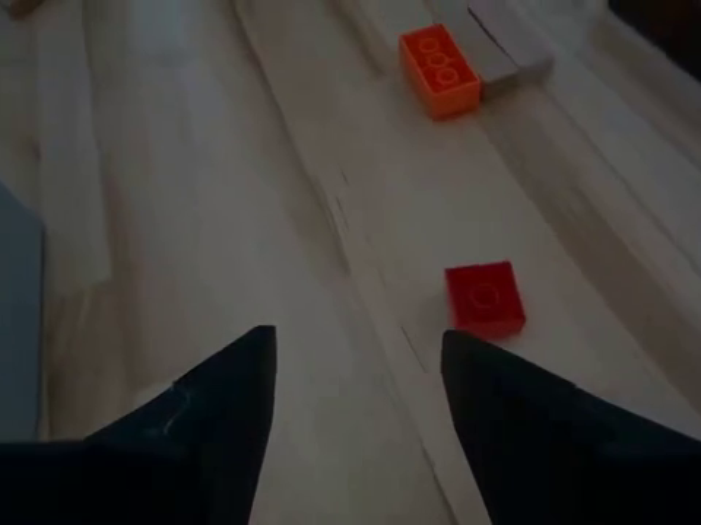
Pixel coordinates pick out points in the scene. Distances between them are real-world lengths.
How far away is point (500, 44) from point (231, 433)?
0.334 metres

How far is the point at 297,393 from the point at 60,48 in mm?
394

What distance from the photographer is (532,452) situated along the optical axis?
0.072 metres

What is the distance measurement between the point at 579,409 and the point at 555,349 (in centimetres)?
18.1

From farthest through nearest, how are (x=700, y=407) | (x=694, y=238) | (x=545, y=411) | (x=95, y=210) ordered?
1. (x=95, y=210)
2. (x=694, y=238)
3. (x=700, y=407)
4. (x=545, y=411)

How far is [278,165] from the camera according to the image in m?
0.314

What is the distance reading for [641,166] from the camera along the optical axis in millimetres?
280

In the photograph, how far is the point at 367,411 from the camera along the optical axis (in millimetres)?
232

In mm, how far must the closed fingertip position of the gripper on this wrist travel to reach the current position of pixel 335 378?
138

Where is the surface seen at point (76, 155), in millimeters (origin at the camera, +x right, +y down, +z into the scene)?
(-207, -81, 344)

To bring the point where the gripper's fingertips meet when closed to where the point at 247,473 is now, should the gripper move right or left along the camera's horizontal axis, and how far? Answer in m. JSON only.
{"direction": "left", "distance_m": 0.021}

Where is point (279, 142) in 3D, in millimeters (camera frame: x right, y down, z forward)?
(-49, -83, 323)

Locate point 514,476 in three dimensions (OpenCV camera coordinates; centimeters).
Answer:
(2.6, 3.4, 7.7)

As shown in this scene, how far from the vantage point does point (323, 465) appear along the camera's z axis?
22.2 centimetres

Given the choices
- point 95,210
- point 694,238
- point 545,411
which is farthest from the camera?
point 95,210

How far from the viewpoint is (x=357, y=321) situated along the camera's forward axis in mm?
255

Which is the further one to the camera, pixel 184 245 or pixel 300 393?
pixel 184 245

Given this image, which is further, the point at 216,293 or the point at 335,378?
the point at 216,293

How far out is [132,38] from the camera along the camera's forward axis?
0.406m

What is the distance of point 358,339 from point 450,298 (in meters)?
0.053

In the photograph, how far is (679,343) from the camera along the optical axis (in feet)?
0.758

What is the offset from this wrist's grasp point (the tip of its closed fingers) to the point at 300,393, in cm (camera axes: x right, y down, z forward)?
(-2.9, 4.7, 13.0)

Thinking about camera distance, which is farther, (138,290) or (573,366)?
(138,290)

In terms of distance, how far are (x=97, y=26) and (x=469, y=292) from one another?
0.419 m

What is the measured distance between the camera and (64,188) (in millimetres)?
329

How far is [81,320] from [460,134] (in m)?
0.262

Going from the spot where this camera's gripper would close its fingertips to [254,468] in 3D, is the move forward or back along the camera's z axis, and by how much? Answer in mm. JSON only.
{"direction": "back", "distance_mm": 22}
